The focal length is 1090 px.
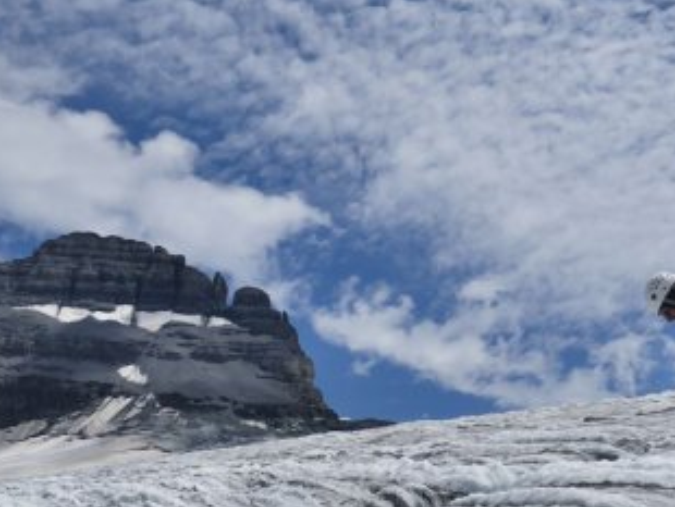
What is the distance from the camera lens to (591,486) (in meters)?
16.0

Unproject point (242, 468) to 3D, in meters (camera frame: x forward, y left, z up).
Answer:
(23.37, 1.96, -4.51)

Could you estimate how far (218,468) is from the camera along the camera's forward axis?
24.2 meters

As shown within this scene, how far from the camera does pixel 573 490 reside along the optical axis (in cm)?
1553

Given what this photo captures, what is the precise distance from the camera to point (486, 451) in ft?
78.3

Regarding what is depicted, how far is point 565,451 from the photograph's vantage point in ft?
71.4

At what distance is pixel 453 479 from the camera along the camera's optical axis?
59.8 ft

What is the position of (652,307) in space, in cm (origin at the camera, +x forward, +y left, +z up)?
(963, -280, -49)

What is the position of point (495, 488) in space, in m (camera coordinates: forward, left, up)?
(17.68, -2.55, -3.77)

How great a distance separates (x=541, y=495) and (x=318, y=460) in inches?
459

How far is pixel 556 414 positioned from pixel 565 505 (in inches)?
853

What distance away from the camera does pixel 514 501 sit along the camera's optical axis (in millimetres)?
15932

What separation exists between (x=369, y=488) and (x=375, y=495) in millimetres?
751

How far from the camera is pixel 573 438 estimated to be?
78.1 ft

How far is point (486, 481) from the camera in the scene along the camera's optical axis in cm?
1791
